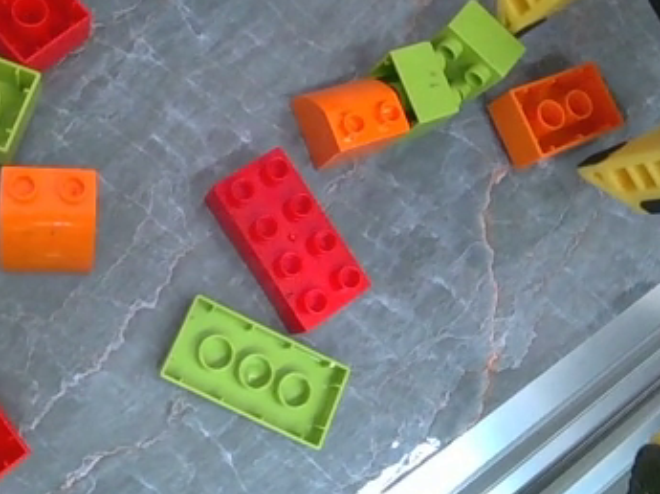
Prompt: If the picture loses rows of pixels from its top, does the green oblong brick located at 251,370 outlast the stubby orange brick located at 48,215?
Response: yes

Prompt: Ranked by vertical place in the image, with rank 1 nearest the top edge, which of the stubby orange brick located at 48,215 or the green oblong brick located at 251,370 has the lower-numbered rank?
Response: the stubby orange brick

Prompt: Making a two-panel strip of the green oblong brick located at 251,370 and the stubby orange brick located at 48,215 arranged as they are in the photo, which panel goes on the right, the green oblong brick located at 251,370 or the stubby orange brick located at 48,215?
Response: the green oblong brick

Prompt: If a vertical crop line were drawn between the chunky red brick located at 287,240 and the stubby orange brick located at 48,215, which side, left or right, should you keep to retain the stubby orange brick located at 48,215?
Response: left

